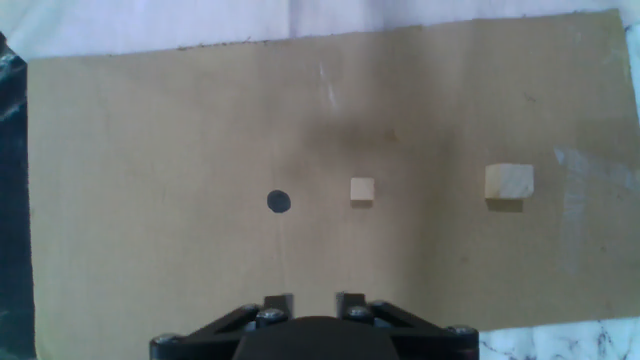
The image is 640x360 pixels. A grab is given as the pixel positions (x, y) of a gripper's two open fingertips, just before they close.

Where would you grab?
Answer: [[338, 189], [382, 190]]

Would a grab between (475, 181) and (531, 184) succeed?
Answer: Yes

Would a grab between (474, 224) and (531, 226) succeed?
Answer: No

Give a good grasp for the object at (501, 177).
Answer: [[500, 147], [510, 217]]

